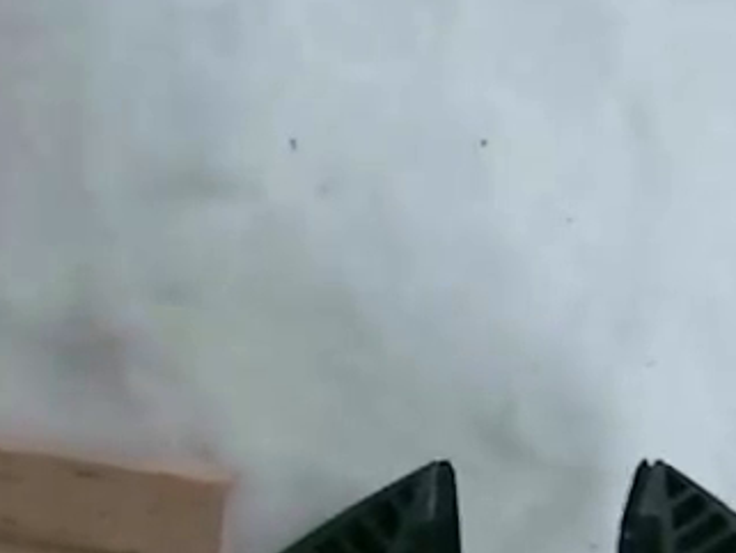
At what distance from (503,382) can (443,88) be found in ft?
0.122

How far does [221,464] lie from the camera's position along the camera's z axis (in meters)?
0.132

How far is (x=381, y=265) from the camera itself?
13.1cm

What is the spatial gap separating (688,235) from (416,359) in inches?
1.50

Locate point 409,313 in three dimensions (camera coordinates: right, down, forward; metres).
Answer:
(0.005, 0.005, 0.131)

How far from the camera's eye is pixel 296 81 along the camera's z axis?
0.130 m

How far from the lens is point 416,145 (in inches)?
5.11

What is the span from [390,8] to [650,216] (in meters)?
0.041

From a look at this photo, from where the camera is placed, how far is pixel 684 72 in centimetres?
12.6

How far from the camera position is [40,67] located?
0.133 m

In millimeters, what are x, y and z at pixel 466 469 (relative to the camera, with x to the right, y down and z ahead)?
(12, 25, 130)

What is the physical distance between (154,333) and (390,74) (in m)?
0.043

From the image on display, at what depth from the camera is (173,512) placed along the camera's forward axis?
0.130 metres

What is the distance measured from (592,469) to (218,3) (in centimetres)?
7.3

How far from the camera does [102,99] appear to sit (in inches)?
5.20

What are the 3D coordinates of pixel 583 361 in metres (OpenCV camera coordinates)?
(0.027, 0.011, 0.129)

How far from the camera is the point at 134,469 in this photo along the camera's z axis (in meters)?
0.132

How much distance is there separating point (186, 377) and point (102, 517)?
2.0 cm
